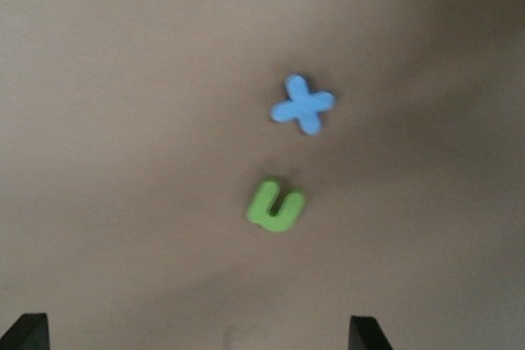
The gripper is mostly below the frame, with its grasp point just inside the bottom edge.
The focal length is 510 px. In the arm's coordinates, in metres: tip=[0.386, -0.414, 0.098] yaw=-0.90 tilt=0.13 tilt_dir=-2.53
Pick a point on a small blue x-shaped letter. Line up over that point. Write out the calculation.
Small blue x-shaped letter: pixel (303, 108)
Where the gripper would land: (212, 226)
Gap right in the image ≈ 0.046 m
Gap up in the image ≈ 0.063 m
Image right, in the arm's axes = (cos(yaw), sin(yaw)) = (cos(-0.90), sin(-0.90)) = (0.622, -0.783)
Image up, in the arm's axes = (-sin(yaw), cos(yaw)) = (0.783, 0.622)
Move = gap right * image right + gap up * image up = 0.046 * (0.622, -0.783) + 0.063 * (0.783, 0.622) = (0.078, 0.003) m
Target = tip + move = (0.386, -0.414) + (0.078, 0.003) = (0.464, -0.411) m
Length of the move = sqrt(0.078^2 + 0.003^2) = 0.078 m
Lined up before the move (within 0.02 m)? 0.078 >= 0.02, so no
